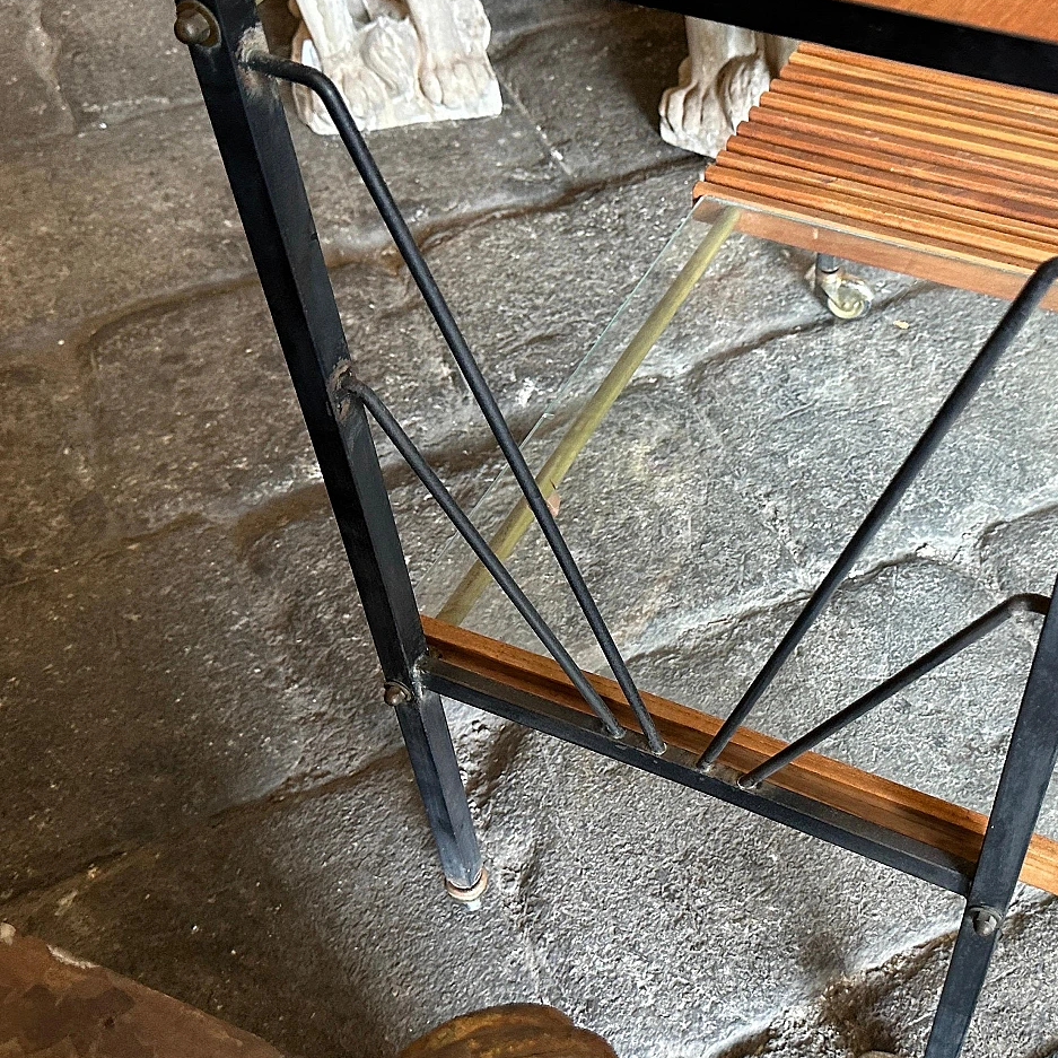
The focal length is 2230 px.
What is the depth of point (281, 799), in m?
1.48
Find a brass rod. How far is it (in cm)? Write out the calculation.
Position in the image: (589, 417)
Edge pixels: (448, 622), (734, 209)
Apparent size = sqrt((734 - 448)**2 + (622 - 209)**2) = 502 px
Actual size ~ 32.7 cm
Distance = focal length * actual size / apparent size = 2230 * 32.7 / 502 = 145.3 cm
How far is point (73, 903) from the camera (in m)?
1.43
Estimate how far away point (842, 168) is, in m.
1.38
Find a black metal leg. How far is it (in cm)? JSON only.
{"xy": [323, 376], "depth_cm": 109.8}
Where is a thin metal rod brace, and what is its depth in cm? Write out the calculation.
Position in the image: (461, 358)
Edge pixels: (259, 51), (658, 751)
Apparent size = sqrt((658 - 259)**2 + (751 - 51)**2) = 806 px
Actual size ~ 39.0 cm
Distance = focal length * actual size / apparent size = 2230 * 39.0 / 806 = 107.9 cm
